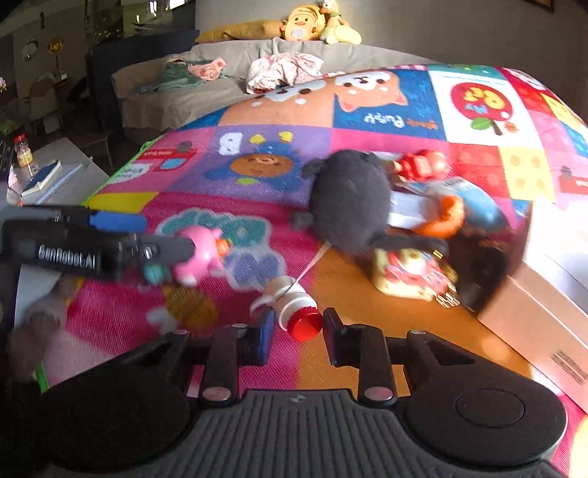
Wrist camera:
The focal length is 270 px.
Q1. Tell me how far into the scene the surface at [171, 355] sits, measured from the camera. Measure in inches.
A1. Looks like 2.8 in.

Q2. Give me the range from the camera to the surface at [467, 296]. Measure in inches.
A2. 7.4 in.

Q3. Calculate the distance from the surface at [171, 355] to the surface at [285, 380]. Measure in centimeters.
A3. About 9.8 cm, straight-line.

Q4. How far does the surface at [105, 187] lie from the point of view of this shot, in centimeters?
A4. Its depth is about 33.1 cm.

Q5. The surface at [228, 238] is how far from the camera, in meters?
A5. Somewhere near 0.245 m.

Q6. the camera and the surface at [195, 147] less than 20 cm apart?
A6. nope

